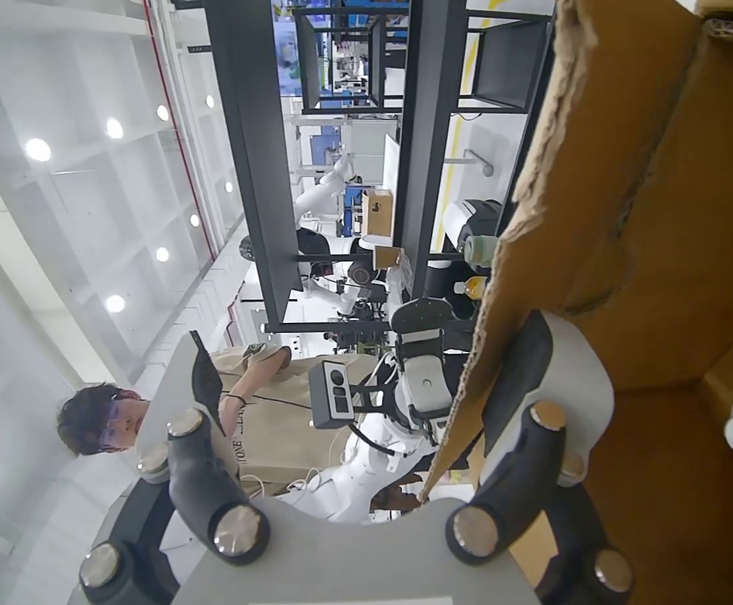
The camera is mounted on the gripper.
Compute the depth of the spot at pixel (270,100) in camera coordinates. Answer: 25.0 inches
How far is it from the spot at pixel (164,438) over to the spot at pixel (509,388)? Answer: 3.6 inches
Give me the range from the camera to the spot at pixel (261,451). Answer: 30.3 inches
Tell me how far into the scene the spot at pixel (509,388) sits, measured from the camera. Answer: 3.5 inches
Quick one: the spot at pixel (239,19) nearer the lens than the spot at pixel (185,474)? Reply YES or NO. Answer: NO
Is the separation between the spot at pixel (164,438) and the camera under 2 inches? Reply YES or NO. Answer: NO
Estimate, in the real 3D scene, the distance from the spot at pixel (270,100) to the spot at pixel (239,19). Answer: 6.7 inches
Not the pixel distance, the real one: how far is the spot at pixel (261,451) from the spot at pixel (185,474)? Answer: 31.6 inches
